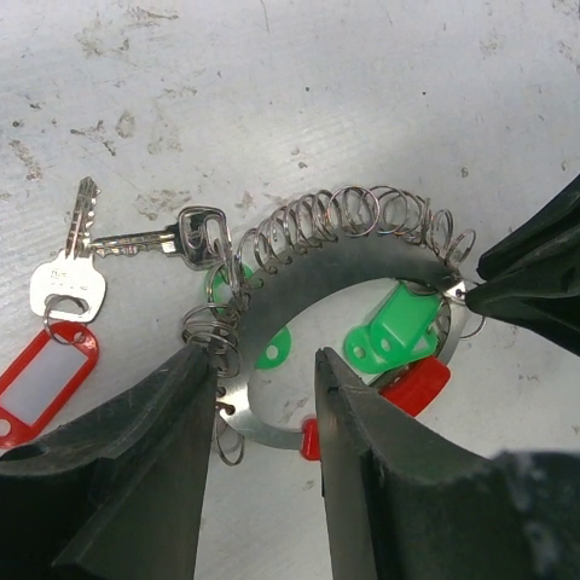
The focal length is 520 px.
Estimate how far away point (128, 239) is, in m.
0.198
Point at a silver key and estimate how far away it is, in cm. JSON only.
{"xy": [65, 278], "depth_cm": 18.8}
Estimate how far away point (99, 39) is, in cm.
20.0
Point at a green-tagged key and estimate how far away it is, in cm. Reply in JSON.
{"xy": [393, 341], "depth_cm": 23.4}
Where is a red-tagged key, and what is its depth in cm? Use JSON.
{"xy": [45, 375], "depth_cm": 18.2}
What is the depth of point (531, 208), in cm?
28.9
